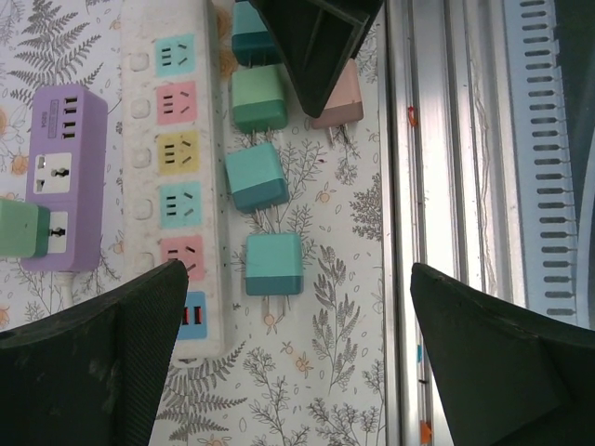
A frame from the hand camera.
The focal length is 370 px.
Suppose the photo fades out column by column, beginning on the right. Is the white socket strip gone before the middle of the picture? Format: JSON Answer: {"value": "no"}
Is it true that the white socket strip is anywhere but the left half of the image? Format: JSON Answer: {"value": "no"}
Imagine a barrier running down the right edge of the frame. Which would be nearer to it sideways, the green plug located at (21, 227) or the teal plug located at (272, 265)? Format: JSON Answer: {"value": "the teal plug"}
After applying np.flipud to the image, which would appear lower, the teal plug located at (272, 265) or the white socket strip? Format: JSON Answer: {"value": "the white socket strip"}
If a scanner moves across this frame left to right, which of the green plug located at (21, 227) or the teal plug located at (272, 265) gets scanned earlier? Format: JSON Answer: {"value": "the green plug"}
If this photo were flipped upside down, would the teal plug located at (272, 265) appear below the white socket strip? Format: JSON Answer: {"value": "no"}
